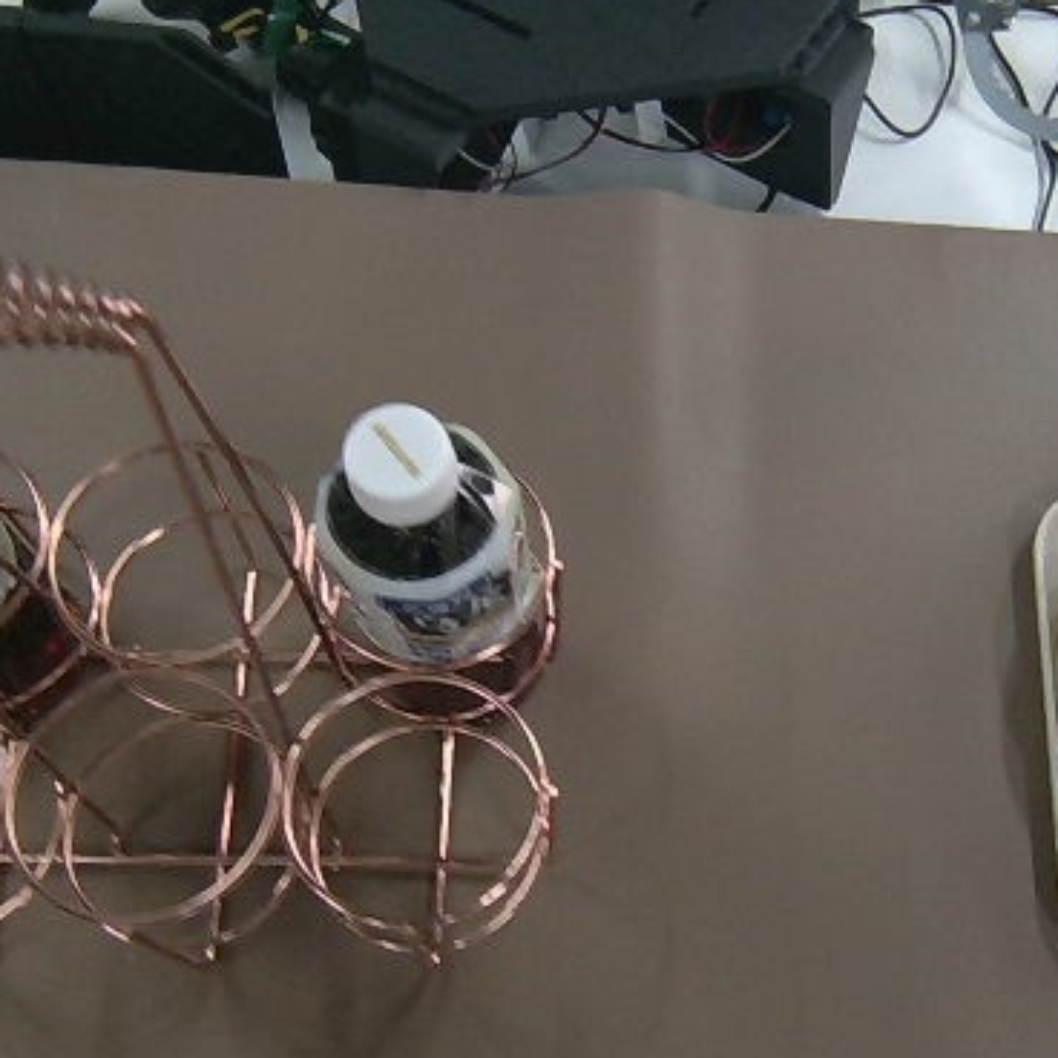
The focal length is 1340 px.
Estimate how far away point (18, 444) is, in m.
0.60
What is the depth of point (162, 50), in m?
0.61
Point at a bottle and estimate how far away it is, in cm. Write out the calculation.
Pixel: (418, 518)
Edges: (340, 577), (518, 489)
Size in pixels = sqrt((518 - 340)^2 + (577 - 489)^2) = 199 px
Actual size: about 5.9 cm
Depth = focal length * actual size / size in pixels = 1340 * 5.9 / 199 = 39.7 cm
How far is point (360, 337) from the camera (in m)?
0.63
